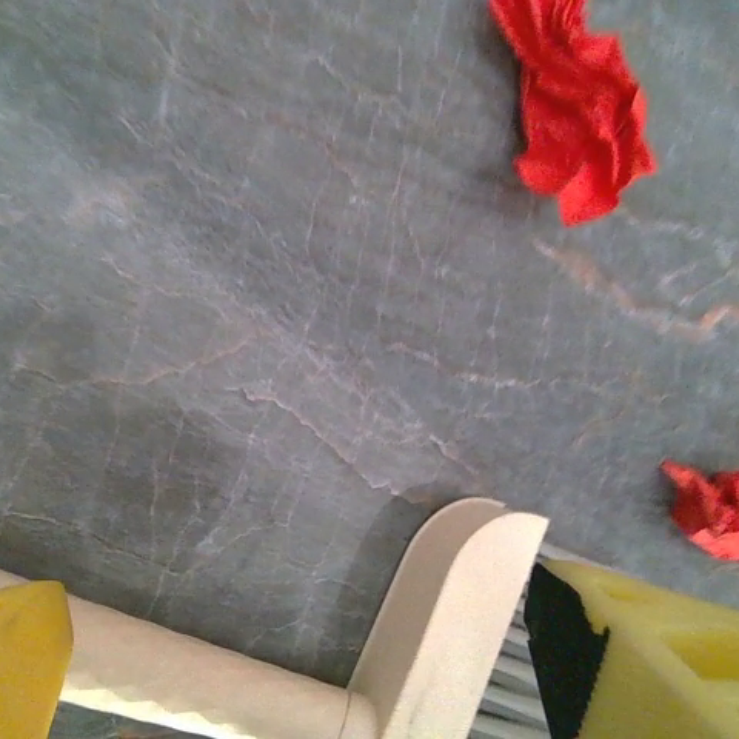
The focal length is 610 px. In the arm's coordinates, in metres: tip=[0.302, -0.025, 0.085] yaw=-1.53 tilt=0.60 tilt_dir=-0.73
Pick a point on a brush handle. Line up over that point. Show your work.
Brush handle: at (139, 670)
Going straight down, the gripper lands at: (177, 491)
Gap right in the image ~ -0.015 m
Gap up in the image ~ -0.037 m
Image right, in the arm's axes = (cos(yaw), sin(yaw)) = (cos(-1.53), sin(-1.53)) = (0.041, -0.999)
Image up, in the arm's axes = (-sin(yaw), cos(yaw)) = (0.999, 0.041)
Move = gap right * image right + gap up * image up = -0.015 * (0.041, -0.999) + (-0.037) * (0.999, 0.041) = (-0.038, 0.013) m
New position = tip + move = (0.302, -0.025) + (-0.038, 0.013) = (0.264, -0.012) m
Distance to move = sqrt((-0.038)**2 + 0.013**2) = 0.040 m
Lined up before the move (within 0.02 m)? 0.040 >= 0.02, so no
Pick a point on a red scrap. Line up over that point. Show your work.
Red scrap: at (584, 107)
Going straight down, the gripper lands at: (177, 491)
Gap right in the image ~ 0.126 m
Gap up in the image ~ 0.112 m
Image right, in the arm's axes = (cos(yaw), sin(yaw)) = (cos(-1.53), sin(-1.53)) = (0.041, -0.999)
Image up, in the arm's axes = (-sin(yaw), cos(yaw)) = (0.999, 0.041)
Move = gap right * image right + gap up * image up = 0.126 * (0.041, -0.999) + 0.112 * (0.999, 0.041) = (0.117, -0.121) m
New position = tip + move = (0.302, -0.025) + (0.117, -0.121) = (0.419, -0.146) m
Distance to move = sqrt(0.117**2 + (-0.121)**2) = 0.168 m
Lined up before the move (within 0.02 m)? 0.168 >= 0.02, so no
